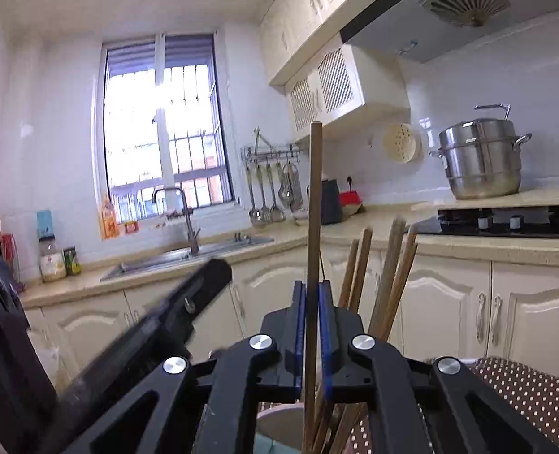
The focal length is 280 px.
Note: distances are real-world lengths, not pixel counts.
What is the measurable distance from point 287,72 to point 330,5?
645mm

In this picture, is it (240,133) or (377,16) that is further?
(240,133)

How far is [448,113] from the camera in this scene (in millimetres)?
1023

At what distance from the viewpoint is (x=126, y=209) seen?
155.2 cm

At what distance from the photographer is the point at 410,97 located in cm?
120.4

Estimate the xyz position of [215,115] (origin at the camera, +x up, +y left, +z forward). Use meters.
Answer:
(0.753, 0.454, 1.759)

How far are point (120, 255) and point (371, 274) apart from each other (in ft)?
4.426

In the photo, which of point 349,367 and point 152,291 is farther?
point 152,291

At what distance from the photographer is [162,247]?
1.534m

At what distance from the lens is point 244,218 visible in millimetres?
1725

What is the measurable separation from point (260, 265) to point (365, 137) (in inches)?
41.16

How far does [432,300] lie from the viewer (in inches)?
26.90

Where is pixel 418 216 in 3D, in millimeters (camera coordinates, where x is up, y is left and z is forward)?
(43, -573, 1044)

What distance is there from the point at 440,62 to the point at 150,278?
1577 mm

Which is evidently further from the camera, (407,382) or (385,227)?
(385,227)

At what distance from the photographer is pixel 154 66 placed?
5.084ft

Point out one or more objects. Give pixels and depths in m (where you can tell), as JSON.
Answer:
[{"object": "faucet", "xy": [192, 240], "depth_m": 1.447}, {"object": "steel steamer pot", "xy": [482, 157], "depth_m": 0.643}, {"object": "brown polka-dot cloth", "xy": [556, 412]}, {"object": "stove", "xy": [530, 220], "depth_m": 0.509}]

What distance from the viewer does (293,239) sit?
4.015ft
